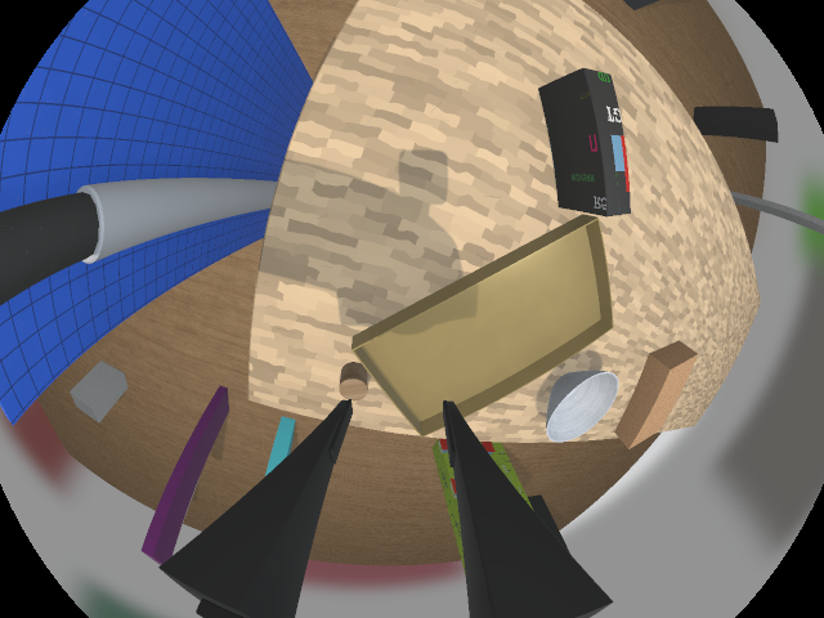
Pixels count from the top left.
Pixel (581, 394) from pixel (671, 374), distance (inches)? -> 7.4 inches.
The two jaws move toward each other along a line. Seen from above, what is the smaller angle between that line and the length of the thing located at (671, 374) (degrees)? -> 86°.
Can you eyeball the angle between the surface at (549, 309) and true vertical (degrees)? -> 90°.
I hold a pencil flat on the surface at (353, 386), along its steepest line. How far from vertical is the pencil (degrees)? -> 89°.
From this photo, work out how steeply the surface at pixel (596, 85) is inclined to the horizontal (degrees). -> 1°.
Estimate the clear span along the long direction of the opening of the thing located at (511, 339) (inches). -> 10.3 inches.
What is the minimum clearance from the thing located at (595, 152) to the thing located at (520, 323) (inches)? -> 0.4 inches.
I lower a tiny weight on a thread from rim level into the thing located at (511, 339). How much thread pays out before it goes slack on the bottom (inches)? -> 0.9 inches.
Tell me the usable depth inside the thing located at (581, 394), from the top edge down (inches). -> 1.9 inches.
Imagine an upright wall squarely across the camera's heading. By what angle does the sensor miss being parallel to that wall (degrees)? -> 65°.
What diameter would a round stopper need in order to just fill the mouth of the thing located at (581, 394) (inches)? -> 4.4 inches.
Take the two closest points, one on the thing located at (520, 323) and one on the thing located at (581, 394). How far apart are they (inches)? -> 1.1 inches.
